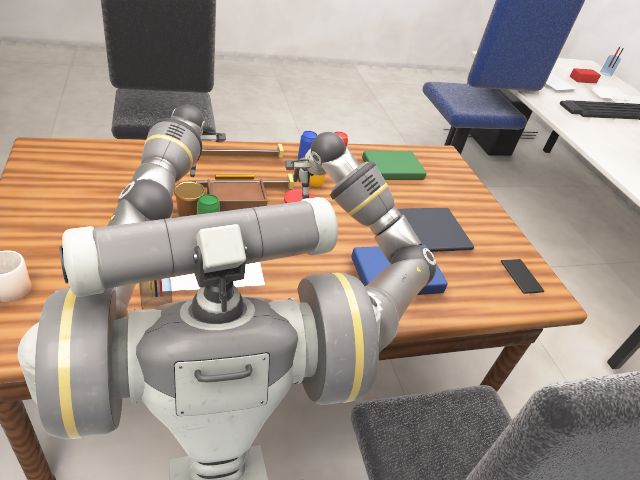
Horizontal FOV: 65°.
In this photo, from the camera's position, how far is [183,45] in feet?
6.875

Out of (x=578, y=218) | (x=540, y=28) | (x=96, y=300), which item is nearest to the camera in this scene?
(x=96, y=300)

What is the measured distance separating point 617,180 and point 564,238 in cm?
92.0

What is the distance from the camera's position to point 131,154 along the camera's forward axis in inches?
70.69

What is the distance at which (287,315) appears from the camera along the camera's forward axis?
2.346 ft

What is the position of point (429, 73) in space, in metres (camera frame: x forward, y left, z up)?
(4.920, -1.072, 1.631)

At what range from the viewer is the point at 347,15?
4.455 m

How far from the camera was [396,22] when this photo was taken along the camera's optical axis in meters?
4.604

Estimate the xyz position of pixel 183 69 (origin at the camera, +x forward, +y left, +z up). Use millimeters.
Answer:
(2162, 587, 734)

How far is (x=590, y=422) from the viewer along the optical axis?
0.694 m

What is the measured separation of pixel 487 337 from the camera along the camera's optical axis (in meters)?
1.539

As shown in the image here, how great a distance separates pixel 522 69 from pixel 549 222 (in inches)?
40.66

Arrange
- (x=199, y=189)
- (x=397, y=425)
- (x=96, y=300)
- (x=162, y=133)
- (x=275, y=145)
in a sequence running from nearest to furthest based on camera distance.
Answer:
(x=96, y=300) → (x=162, y=133) → (x=397, y=425) → (x=199, y=189) → (x=275, y=145)

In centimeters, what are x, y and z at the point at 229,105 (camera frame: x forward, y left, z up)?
(375.5, 67.6, 100.5)

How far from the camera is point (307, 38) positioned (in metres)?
4.509

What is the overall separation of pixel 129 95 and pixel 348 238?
1.549 meters

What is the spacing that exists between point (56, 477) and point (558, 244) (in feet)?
9.344

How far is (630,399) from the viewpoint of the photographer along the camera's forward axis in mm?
719

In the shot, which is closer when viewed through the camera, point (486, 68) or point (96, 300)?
point (96, 300)

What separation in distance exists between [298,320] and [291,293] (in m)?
0.705

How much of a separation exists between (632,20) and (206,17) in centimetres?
310.0

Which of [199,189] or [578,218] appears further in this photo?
[578,218]
